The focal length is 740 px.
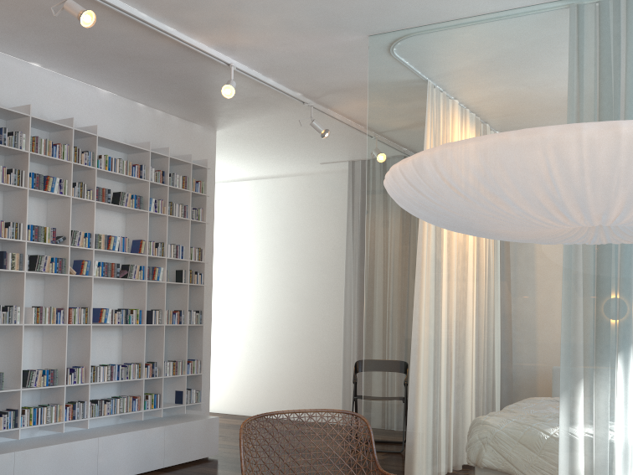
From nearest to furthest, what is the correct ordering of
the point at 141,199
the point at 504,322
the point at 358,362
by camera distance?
the point at 504,322, the point at 141,199, the point at 358,362

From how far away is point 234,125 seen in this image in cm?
647

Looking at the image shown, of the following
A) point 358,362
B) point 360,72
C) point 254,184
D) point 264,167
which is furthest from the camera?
point 254,184

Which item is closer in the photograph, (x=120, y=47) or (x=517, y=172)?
(x=517, y=172)

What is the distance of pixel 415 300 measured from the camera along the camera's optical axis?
4054mm

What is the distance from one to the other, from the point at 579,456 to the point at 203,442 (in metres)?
3.21

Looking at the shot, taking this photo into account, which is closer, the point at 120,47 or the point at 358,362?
the point at 120,47

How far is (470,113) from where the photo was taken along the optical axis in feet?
13.2

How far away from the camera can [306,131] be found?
663cm

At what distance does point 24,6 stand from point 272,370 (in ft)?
17.0

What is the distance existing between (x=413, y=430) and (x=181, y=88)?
3.01m

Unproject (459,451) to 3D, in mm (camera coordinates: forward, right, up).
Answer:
(3831, 756, -1134)

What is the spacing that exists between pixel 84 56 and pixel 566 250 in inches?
127

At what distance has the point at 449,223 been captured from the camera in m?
2.52

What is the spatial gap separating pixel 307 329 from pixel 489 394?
4.54 metres

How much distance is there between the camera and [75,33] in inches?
177

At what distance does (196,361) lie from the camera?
6.00 metres

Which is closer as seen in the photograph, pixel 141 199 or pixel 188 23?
pixel 188 23

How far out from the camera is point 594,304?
3.57m

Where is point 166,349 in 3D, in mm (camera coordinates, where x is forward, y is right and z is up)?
(5987, -1214, -909)

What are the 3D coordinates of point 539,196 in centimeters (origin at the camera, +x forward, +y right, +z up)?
(205, 62, 11)

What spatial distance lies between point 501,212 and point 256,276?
21.5ft

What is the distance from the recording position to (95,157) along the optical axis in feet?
17.0
